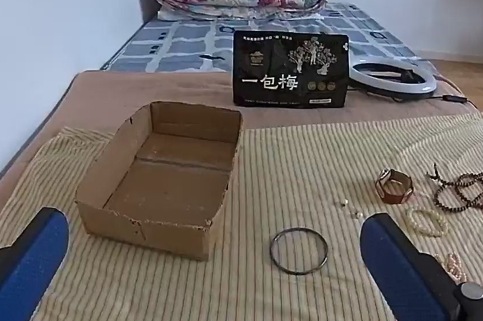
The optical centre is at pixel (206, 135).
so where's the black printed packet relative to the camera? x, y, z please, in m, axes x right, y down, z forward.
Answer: 0.158, -0.084, 0.685
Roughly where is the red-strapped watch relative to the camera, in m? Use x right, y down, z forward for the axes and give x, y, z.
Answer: 0.274, 0.112, 0.468
